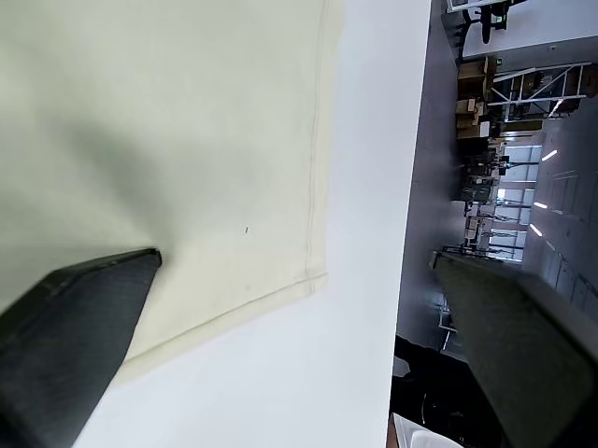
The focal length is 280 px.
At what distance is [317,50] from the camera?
16.8 cm

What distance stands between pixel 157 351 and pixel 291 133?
0.122m

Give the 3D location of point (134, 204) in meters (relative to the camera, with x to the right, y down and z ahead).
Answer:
(-0.052, -0.011, 0.090)

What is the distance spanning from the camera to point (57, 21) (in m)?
0.071

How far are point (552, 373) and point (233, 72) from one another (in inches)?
5.37

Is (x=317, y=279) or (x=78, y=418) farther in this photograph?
(x=317, y=279)

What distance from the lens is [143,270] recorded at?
3.28 inches

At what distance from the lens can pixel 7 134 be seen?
6.6 centimetres

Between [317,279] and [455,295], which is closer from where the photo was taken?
[455,295]

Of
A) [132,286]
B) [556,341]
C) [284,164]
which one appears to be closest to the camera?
[556,341]

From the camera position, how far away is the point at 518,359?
2.38 inches

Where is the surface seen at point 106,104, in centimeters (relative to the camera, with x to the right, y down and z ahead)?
(-5.5, -3.9, 8.2)

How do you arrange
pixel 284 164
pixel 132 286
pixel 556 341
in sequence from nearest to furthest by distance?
pixel 556 341
pixel 132 286
pixel 284 164

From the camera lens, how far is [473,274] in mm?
75

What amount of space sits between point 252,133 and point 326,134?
73 mm

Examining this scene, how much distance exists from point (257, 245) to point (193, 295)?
4.1 centimetres

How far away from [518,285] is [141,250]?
10.0 cm

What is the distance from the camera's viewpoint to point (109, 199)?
0.085 m

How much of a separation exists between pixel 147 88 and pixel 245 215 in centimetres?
6.0

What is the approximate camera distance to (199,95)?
0.345 ft

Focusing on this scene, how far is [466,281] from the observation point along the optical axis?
0.079m

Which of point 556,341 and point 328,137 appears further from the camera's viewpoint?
point 328,137

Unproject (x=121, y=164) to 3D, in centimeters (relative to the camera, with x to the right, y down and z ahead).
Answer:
(-5.4, -2.3, 8.6)
